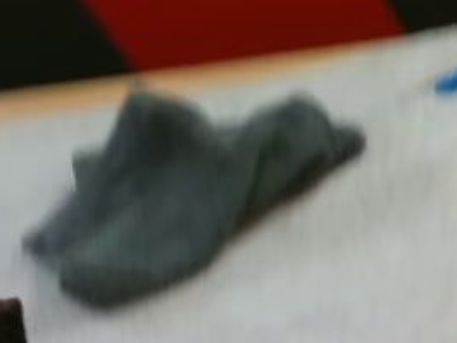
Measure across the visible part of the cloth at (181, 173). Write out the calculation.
True span ≈ 10.7 cm
Edge pixels: (127, 100), (229, 238)
Span in pixels = √((229 - 127)² + (238 - 100)²) = 172 px
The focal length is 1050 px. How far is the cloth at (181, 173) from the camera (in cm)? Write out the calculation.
Distance = focal length · true span / span in pixels = 1050 · 10.7 / 172 = 65.3 cm
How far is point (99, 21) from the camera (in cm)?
104.4
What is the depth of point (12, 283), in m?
0.683
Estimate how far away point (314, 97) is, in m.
0.800
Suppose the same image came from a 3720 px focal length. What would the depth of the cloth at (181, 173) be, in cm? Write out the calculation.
Distance = focal length · true span / span in pixels = 3720 · 10.7 / 172 = 231.4 cm
